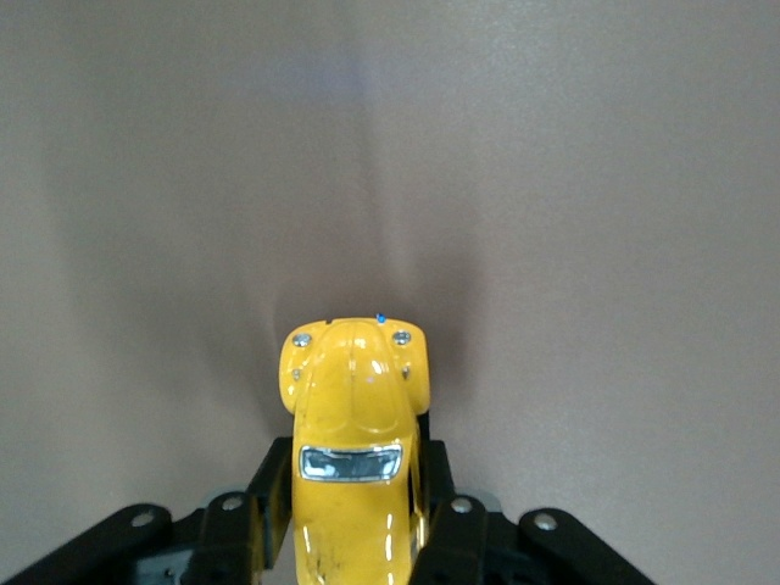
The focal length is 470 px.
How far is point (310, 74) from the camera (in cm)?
14.6
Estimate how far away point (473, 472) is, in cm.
16.3
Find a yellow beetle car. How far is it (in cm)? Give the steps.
Position in the image: (354, 374)
Edges: (292, 456), (419, 448)
Size in pixels = √((419 - 292)² + (456 - 448)²) = 127 px
Physical size ≈ 3.6 cm
Distance = focal length · physical size / size in pixels = 470 · 3.6 / 127 = 13.3 cm
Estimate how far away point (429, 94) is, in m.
0.145
